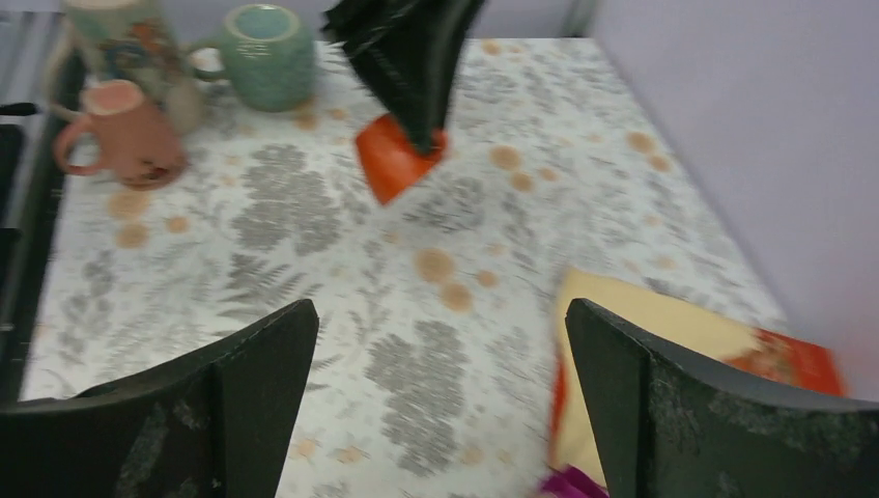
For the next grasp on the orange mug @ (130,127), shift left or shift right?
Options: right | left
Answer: left
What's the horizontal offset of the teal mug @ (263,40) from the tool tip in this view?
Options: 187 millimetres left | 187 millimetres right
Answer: 187 millimetres left
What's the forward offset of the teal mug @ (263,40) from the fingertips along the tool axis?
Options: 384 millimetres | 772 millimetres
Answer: 384 millimetres
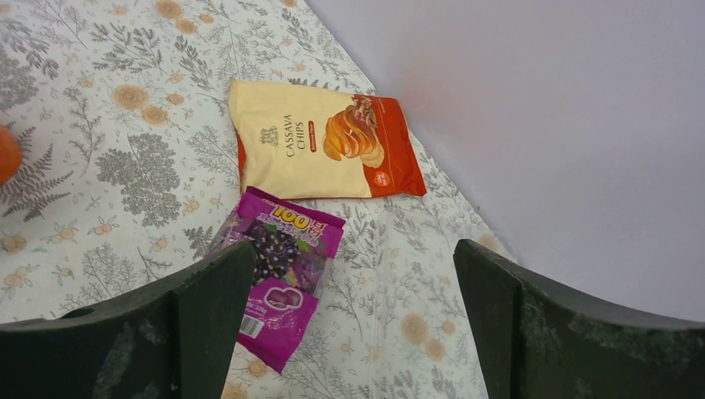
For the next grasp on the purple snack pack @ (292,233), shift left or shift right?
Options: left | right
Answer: left
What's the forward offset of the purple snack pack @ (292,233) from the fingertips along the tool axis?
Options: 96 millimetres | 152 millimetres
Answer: 152 millimetres
